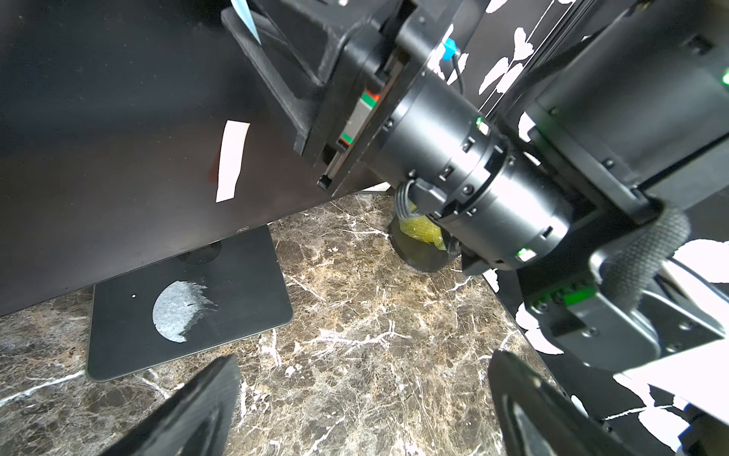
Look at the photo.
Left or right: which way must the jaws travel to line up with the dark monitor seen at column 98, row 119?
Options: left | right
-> left
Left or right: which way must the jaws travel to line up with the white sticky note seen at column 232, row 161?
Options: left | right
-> left
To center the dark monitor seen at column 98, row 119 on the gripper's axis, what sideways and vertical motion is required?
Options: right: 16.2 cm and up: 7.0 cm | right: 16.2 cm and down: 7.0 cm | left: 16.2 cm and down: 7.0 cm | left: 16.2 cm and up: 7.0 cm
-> left: 16.2 cm and up: 7.0 cm
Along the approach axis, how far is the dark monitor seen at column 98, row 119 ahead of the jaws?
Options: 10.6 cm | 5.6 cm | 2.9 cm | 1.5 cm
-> 10.6 cm
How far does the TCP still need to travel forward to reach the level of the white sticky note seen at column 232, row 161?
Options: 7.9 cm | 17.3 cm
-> 17.3 cm
